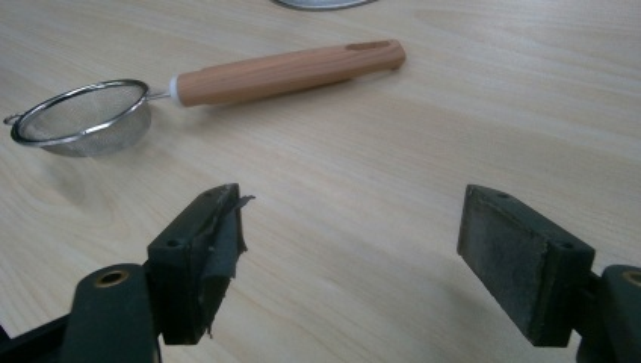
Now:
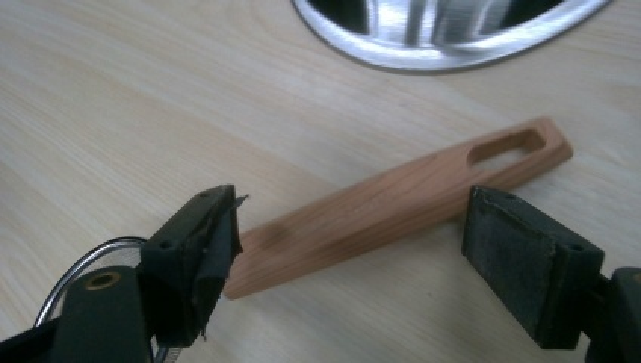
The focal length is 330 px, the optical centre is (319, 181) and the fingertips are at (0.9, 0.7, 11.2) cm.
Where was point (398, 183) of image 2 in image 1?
[308, 57]
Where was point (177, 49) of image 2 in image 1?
[181, 7]
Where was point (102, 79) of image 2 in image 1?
[121, 25]
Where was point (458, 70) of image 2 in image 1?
[343, 7]
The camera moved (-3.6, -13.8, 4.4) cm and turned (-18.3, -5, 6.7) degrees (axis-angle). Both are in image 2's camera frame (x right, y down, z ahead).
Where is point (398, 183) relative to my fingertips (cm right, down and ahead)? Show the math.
Same point in image 1: (308, 57)
Lens distortion: small
With the camera's turn undone = (308, 57) rotated by (18.3, 5, -6.7) degrees = (313, -84)
Shift in y = -84 − 183 = -267 px
Pixels from centre = -84 − 181 = -265 px
Depth = (focal length × move down − pixels from centre × move ahead) ÷ shift = (330 × (-13.8) − (-265) × 4.4) ÷ (-267) = (-4554 − (-1166)) ÷ (-267) = -3388 ÷ (-267) = 12.7 cm
Right of the camera = (x − centre x) × depth ÷ focal length = (398 − 319) × 12.7 ÷ 330 = 3.0 cm
Down from the camera = (y − centre y) × depth ÷ focal length = (183 − 181) × 12.7 ÷ 330 = 0.1 cm
From the fingertips = (right, down, depth) − fingertips = (3.0, 0.1, 12.7) − (0.9, 0.7, 11.2) = (2.1, -0.6, 1.5) cm
Between the fingers? no
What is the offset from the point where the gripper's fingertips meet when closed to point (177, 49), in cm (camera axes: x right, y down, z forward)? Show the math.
Same point in image 1: (181, 7)
Lens distortion: small
With the camera's turn undone = (181, 7) rotated by (18.3, 5, -6.7) degrees = (154, -127)
Shift in y = -127 − 49 = -176 px
Pixels from centre = -127 − 181 = -308 px
Depth = (focal length × move down − pixels from centre × move ahead) ÷ shift = (330 × (-13.8) − (-308) × 4.4) ÷ (-176) = (-4554 − (-1355.2)) ÷ (-176) = -3198.8 ÷ (-176) = 18.2 cm
Right of the camera = (x − centre x) × depth ÷ focal length = (177 − 319) × 18.2 ÷ 330 = -7.8 cm
Down from the camera = (y − centre y) × depth ÷ focal length = (49 − 181) × 18.2 ÷ 330 = -7.3 cm
From the fingertips = (right, down, depth) − fingertips = (-7.8, -7.3, 18.2) − (0.9, 0.7, 11.2) = (-8.7, -8.0, 7.0) cm
Between the fingers? no
